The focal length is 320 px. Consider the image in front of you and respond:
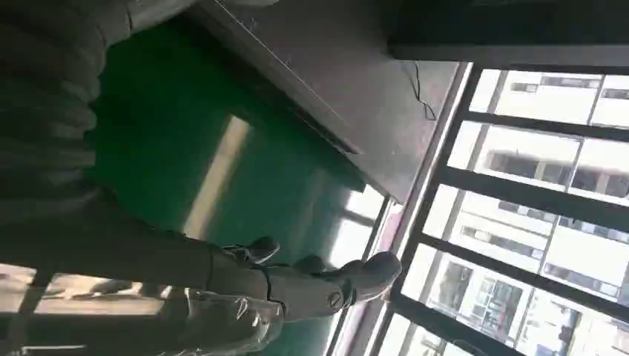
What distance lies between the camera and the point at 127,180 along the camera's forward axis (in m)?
0.299

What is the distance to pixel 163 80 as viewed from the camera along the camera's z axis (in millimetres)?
304

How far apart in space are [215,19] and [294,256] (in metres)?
0.393

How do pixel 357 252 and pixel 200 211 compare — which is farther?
pixel 357 252

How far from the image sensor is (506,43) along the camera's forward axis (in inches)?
15.00

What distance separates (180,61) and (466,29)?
35.4 centimetres

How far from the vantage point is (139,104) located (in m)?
0.292

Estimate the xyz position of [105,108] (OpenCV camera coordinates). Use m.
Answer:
(-0.179, -0.061, 0.271)

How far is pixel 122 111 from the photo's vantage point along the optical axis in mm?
282

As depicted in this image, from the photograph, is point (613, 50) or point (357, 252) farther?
point (357, 252)

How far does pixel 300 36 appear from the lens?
0.320m

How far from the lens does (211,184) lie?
37.6 centimetres

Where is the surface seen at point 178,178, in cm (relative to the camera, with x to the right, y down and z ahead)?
(-14.6, -0.2, 34.1)

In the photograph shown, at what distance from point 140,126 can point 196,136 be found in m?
0.059

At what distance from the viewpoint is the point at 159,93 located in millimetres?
304

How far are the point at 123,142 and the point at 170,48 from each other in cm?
9.9

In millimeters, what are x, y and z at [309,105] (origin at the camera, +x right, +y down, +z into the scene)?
(-6, -84, 362)

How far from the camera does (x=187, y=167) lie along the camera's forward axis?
1.133ft

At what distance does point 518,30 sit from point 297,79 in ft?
0.898

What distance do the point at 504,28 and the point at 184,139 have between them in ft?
1.305

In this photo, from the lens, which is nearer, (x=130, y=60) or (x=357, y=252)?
(x=130, y=60)
